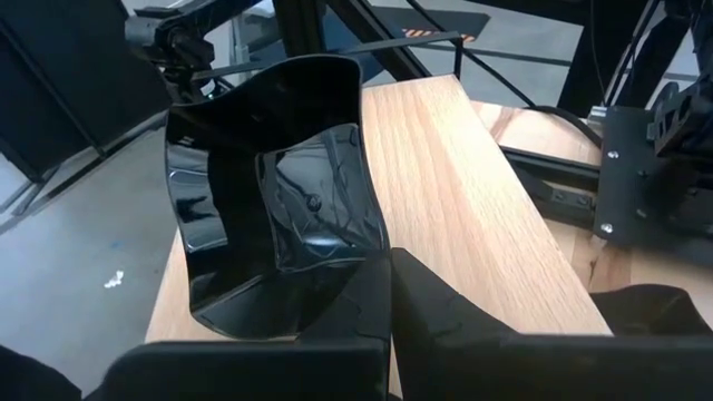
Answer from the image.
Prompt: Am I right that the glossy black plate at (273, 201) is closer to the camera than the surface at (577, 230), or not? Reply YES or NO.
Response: YES

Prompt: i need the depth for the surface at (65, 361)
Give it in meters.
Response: In camera coordinates, the surface at (65, 361) has a depth of 1.198m.

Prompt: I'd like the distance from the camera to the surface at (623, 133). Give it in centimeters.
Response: From where the picture was taken, the surface at (623, 133) is about 39.2cm away.

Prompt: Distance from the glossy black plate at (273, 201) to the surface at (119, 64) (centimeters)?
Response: Going straight from the surface at (119, 64) to the glossy black plate at (273, 201) covers 219.1cm.

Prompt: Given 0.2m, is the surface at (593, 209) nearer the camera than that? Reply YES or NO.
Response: NO

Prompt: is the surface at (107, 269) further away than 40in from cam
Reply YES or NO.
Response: YES

